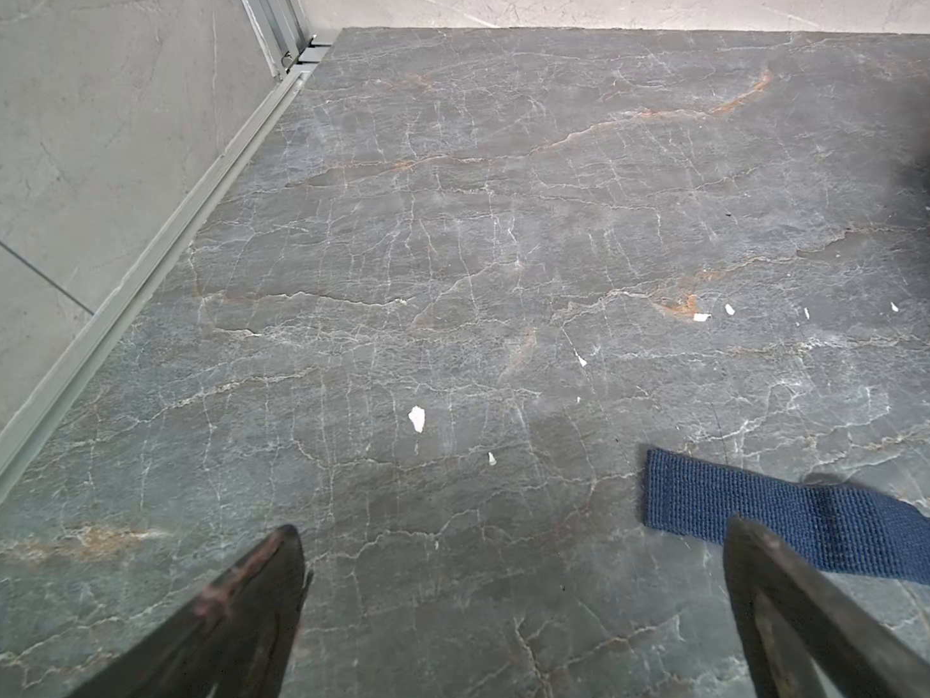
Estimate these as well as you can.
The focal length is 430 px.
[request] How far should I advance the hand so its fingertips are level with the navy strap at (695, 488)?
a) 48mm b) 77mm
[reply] a
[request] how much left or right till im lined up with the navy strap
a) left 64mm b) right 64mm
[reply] b
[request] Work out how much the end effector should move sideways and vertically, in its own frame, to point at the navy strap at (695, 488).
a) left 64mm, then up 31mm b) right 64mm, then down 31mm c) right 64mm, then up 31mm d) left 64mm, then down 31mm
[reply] b
